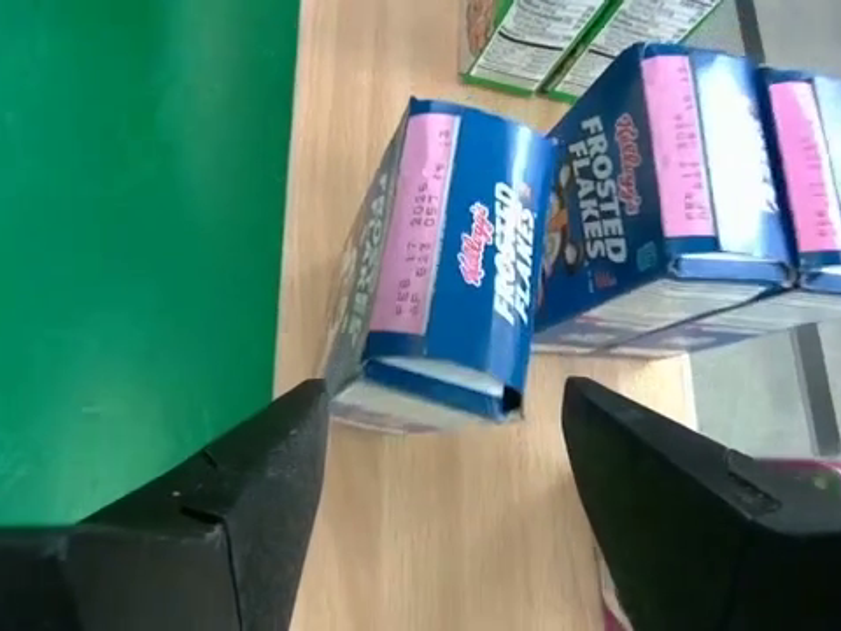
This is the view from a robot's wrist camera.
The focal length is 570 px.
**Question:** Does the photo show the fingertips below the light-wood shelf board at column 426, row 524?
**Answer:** no

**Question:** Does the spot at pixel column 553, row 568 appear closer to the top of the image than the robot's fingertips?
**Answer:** no

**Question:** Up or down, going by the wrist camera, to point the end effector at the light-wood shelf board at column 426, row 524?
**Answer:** down

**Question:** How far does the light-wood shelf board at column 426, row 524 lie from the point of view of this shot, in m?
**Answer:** 0.232 m

